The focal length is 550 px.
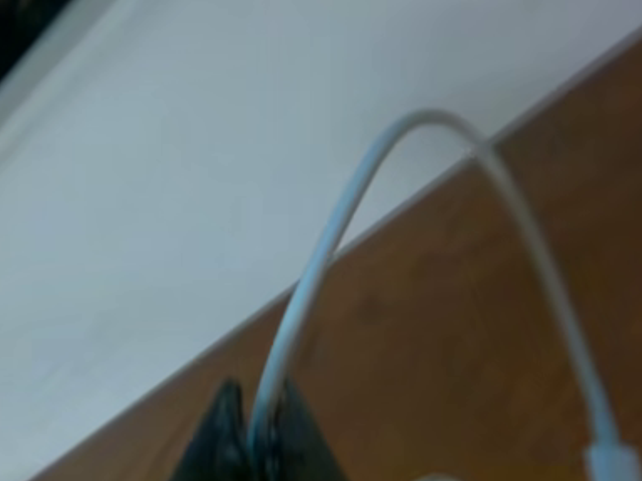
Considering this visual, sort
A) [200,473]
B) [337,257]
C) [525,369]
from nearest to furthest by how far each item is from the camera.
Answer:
[200,473], [525,369], [337,257]

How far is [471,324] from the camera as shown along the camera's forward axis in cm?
53.0

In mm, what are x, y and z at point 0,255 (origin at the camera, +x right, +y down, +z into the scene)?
(-300, 15, 473)

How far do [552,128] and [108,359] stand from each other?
546 millimetres

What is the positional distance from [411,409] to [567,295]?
16.9cm

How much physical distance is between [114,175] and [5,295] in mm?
181

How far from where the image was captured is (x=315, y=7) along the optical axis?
0.423m

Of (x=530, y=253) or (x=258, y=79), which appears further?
(x=530, y=253)

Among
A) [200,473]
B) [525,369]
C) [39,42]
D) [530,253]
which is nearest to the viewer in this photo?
[200,473]

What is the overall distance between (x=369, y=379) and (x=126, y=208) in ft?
0.958

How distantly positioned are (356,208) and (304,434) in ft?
1.740

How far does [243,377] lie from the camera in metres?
0.639

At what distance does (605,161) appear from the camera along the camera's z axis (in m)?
0.532

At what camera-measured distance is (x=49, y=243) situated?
0.483 meters

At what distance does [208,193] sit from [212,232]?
5.0cm

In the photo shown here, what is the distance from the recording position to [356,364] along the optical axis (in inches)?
22.61

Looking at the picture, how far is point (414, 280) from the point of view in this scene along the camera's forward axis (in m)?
0.580

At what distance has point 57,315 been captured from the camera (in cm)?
54.6

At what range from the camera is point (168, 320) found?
611 mm

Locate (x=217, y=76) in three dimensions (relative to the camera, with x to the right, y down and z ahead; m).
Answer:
(-0.085, -0.134, 0.432)

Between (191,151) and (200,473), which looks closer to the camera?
(200,473)

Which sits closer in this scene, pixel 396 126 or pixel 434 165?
pixel 396 126

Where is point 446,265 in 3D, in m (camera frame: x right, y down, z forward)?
(0.123, 0.025, 0.570)
